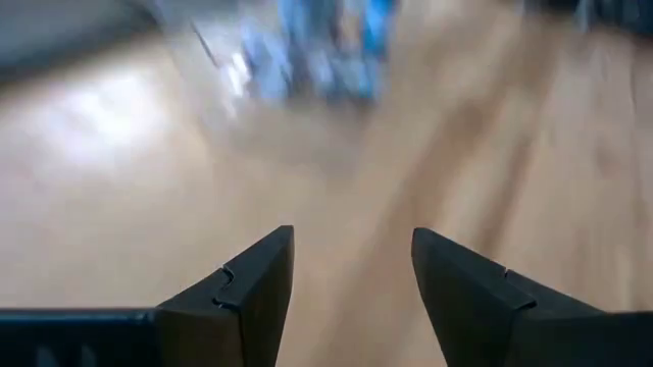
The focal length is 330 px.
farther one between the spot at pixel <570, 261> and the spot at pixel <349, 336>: the spot at pixel <570, 261>
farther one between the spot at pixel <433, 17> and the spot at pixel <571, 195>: the spot at pixel <433, 17>
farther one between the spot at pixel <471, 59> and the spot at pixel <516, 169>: the spot at pixel <471, 59>
